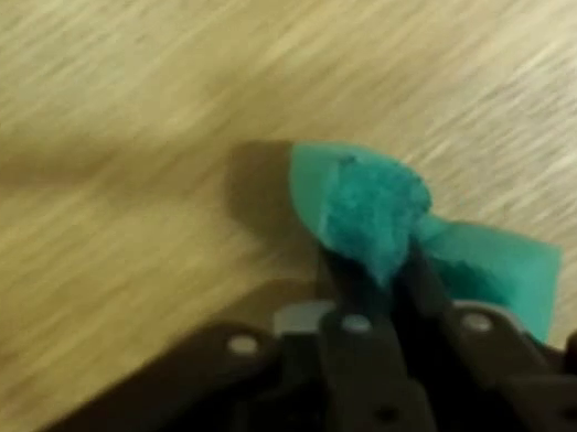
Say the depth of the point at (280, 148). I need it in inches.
roughly 6.8 inches

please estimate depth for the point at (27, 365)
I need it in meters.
roughly 0.175 meters

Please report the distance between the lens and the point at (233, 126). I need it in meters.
roughly 0.172 meters

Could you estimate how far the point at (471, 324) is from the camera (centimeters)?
roughly 13.0 centimeters

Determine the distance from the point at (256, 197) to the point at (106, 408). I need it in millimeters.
roughly 78 millimeters

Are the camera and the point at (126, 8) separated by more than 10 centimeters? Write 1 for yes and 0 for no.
1

